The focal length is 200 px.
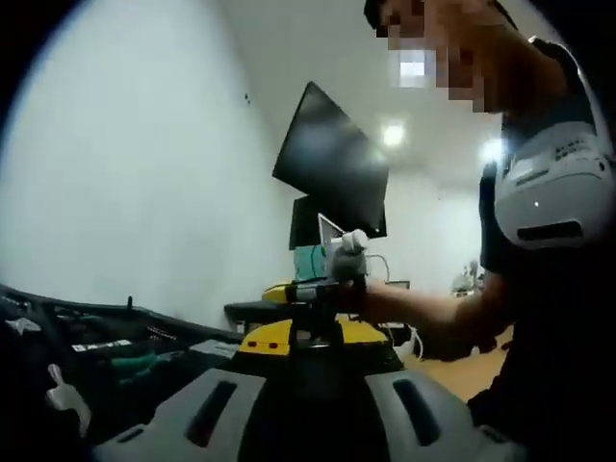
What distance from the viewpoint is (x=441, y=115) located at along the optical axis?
1503 millimetres

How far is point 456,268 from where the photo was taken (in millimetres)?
2256

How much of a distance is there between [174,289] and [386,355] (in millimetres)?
927

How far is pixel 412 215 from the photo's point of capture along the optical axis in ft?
8.200

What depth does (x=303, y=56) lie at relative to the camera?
115.7 cm

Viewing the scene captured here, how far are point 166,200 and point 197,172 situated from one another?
11.01 inches

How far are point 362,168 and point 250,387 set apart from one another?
82.4 centimetres

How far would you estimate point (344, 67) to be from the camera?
124.4 cm

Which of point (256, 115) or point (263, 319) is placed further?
point (256, 115)

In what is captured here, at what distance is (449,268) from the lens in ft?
7.473

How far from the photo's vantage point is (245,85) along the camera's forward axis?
134.4 cm

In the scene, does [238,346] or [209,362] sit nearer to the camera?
[209,362]

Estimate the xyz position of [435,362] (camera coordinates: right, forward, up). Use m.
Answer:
(1.340, 1.545, -1.422)

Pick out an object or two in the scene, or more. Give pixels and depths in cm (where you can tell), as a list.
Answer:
- black monitor (333, 159): 64.6 cm
- black toolbox (87, 327)
- cluttered desk (312, 262)
- person (550, 289)

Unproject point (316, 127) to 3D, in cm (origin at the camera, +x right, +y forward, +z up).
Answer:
(1.5, 57.6, 31.9)

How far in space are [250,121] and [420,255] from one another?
2477 millimetres

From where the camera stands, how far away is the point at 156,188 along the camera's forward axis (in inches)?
24.91

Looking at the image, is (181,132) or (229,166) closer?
(181,132)
